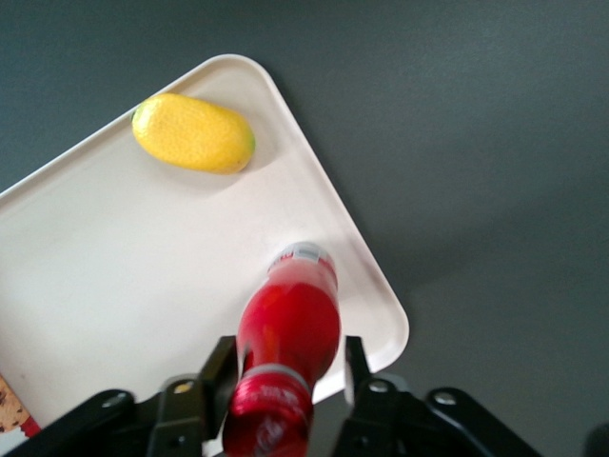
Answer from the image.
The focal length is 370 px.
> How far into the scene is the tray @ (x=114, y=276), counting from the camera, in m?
Looks like 0.29 m.
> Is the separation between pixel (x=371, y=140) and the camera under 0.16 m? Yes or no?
No
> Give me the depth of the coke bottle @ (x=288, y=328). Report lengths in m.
That's 0.15 m.
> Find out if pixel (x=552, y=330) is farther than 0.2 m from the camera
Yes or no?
Yes
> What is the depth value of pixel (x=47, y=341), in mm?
Pixel (x=47, y=341) sits about 297 mm away.
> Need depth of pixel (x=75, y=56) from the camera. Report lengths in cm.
I'd estimate 27 cm.
